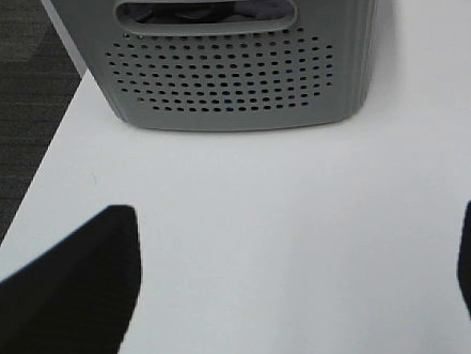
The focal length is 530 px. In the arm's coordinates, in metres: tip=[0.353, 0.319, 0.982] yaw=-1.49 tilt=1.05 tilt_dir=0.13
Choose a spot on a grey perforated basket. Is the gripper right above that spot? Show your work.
Grey perforated basket: pixel (237, 73)
Spot straight below the gripper: below the image
Error right in the image ≈ -0.056 m
Error up in the image ≈ 0.215 m
Image right, in the arm's axes = (cos(yaw), sin(yaw)) = (cos(-1.49), sin(-1.49)) = (0.081, -0.997)
Image up, in the arm's axes = (-sin(yaw), cos(yaw)) = (0.997, 0.081)
Move = error right * image right + error up * image up = -0.056 * (0.081, -0.997) + 0.215 * (0.997, 0.081) = (0.210, 0.073) m
Goal = tip + move = (0.353, 0.319) + (0.210, 0.073) = (0.563, 0.392) m
Length of the move = sqrt(0.210^2 + 0.073^2) = 0.222 m
Lined up (within 0.02 m)? 0.222 >= 0.02, so no
